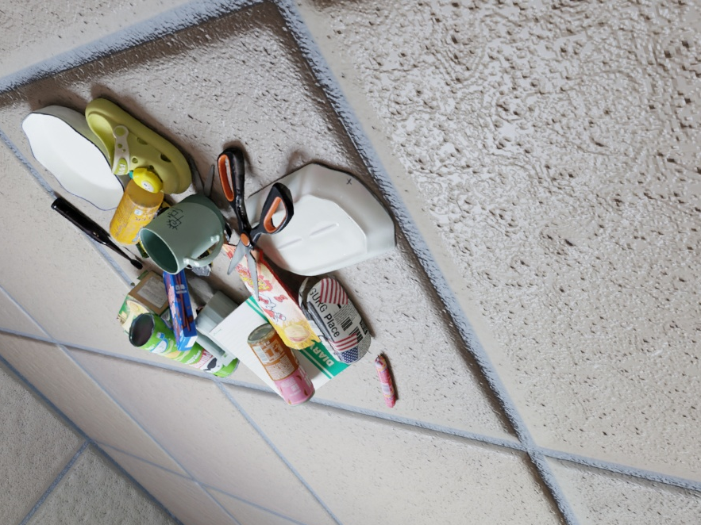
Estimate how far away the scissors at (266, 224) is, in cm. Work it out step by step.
Opposite edges: (241, 151), (258, 302)
Real span across the line of sight ≈ 21.0 cm
Span in pixels = √((258 - 241)² + (302 - 151)²) = 152 px
Focal length ≈ 730 px
Depth = focal length · real span / span in pixels = 730 · 21.0 / 152 = 100.9 cm
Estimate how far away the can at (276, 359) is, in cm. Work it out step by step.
Opposite edges: (256, 328), (303, 401)
Real span across the line of sight ≈ 14.9 cm
Span in pixels = √((303 - 256)² + (401 - 328)²) = 87 px
Depth = focal length · real span / span in pixels = 730 · 14.9 / 87 = 125.0 cm
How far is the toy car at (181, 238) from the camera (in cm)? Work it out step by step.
Opposite edges: (141, 234), (222, 234)
Real span across the line of sight ≈ 13.5 cm
Span in pixels = 222 - 141 = 81 px
Depth = focal length · real span / span in pixels = 730 · 13.5 / 81 = 121.7 cm
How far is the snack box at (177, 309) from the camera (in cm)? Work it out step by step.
Opposite edges: (173, 273), (188, 349)
Real span across the line of sight ≈ 14.2 cm
Span in pixels = √((188 - 173)² + (349 - 273)²) = 77 px
Depth = focal length · real span / span in pixels = 730 · 14.2 / 77 = 134.6 cm
